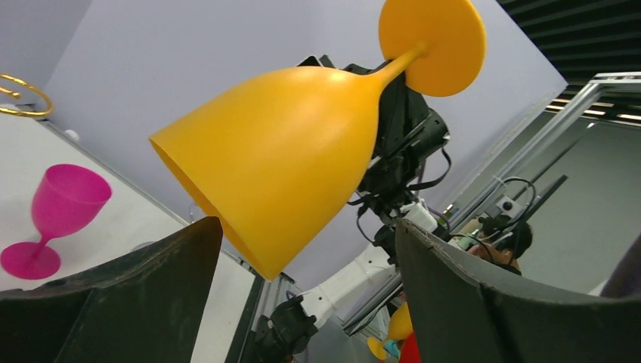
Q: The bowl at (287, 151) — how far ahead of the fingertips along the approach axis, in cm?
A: 0.8 cm.
